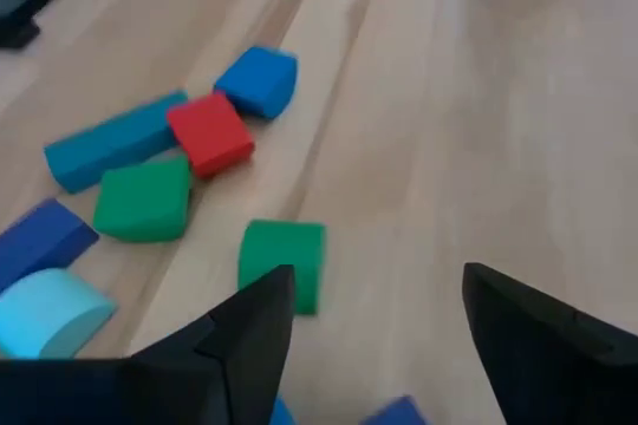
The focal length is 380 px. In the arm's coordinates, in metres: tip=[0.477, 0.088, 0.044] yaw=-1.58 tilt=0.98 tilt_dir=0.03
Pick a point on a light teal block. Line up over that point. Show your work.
Light teal block: pixel (44, 318)
Going straight down, the gripper lands at: (374, 333)
Gap right in the picture ~ -0.117 m
Gap up in the picture ~ 0.000 m
Picture right, in the arm's axes = (cos(yaw), sin(yaw)) = (cos(-1.58), sin(-1.58)) = (-0.009, -1.000)
Picture up, in the arm's axes = (-sin(yaw), cos(yaw)) = (1.000, -0.009)
Move = gap right * picture right + gap up * picture up = -0.117 * (-0.009, -1.000) + 0.000 * (1.000, -0.009) = (0.001, 0.117) m
Goal = tip + move = (0.477, 0.088) + (0.001, 0.117) = (0.478, 0.205) m
Length of the move = sqrt(0.001**2 + 0.117**2) = 0.117 m
Lined up already (within 0.02 m)? 0.117 >= 0.02, so no
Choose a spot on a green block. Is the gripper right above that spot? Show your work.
Green block: pixel (141, 210)
Going straight down, the gripper lands at: (374, 333)
Gap right in the picture ~ -0.094 m
Gap up in the picture ~ 0.044 m
Picture right, in the arm's axes = (cos(yaw), sin(yaw)) = (cos(-1.58), sin(-1.58)) = (-0.009, -1.000)
Picture up, in the arm's axes = (-sin(yaw), cos(yaw)) = (1.000, -0.009)
Move = gap right * picture right + gap up * picture up = -0.094 * (-0.009, -1.000) + 0.044 * (1.000, -0.009) = (0.045, 0.094) m
Goal = tip + move = (0.477, 0.088) + (0.045, 0.094) = (0.522, 0.182) m
Length of the move = sqrt(0.045**2 + 0.094**2) = 0.104 m
Lined up (within 0.02 m)? 0.104 >= 0.02, so no
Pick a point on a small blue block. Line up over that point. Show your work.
Small blue block: pixel (115, 145)
Going straight down, the gripper lands at: (374, 333)
Gap right in the picture ~ -0.121 m
Gap up in the picture ~ 0.085 m
Picture right, in the arm's axes = (cos(yaw), sin(yaw)) = (cos(-1.58), sin(-1.58)) = (-0.009, -1.000)
Picture up, in the arm's axes = (-sin(yaw), cos(yaw)) = (1.000, -0.009)
Move = gap right * picture right + gap up * picture up = -0.121 * (-0.009, -1.000) + 0.085 * (1.000, -0.009) = (0.086, 0.120) m
Goal = tip + move = (0.477, 0.088) + (0.086, 0.120) = (0.563, 0.208) m
Length of the move = sqrt(0.086**2 + 0.120**2) = 0.148 m
Lined up already (within 0.02 m)? 0.148 >= 0.02, so no
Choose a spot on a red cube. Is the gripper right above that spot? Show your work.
Red cube: pixel (206, 123)
Going straight down, the gripper lands at: (374, 333)
Gap right in the picture ~ -0.076 m
Gap up in the picture ~ 0.092 m
Picture right, in the arm's axes = (cos(yaw), sin(yaw)) = (cos(-1.58), sin(-1.58)) = (-0.009, -1.000)
Picture up, in the arm's axes = (-sin(yaw), cos(yaw)) = (1.000, -0.009)
Move = gap right * picture right + gap up * picture up = -0.076 * (-0.009, -1.000) + 0.092 * (1.000, -0.009) = (0.093, 0.075) m
Goal = tip + move = (0.477, 0.088) + (0.093, 0.075) = (0.570, 0.163) m
Length of the move = sqrt(0.093**2 + 0.075**2) = 0.119 m
Lined up (within 0.02 m)? 0.119 >= 0.02, so no
